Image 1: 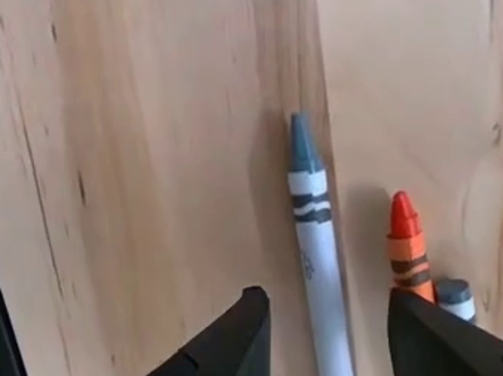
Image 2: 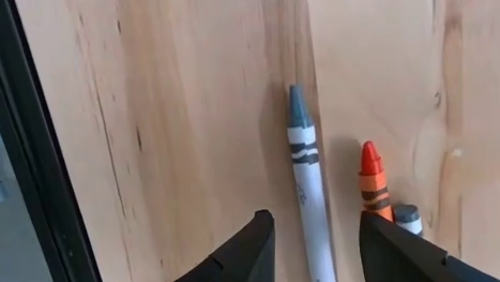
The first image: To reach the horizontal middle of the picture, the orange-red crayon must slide left.
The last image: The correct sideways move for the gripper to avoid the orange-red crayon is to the left.
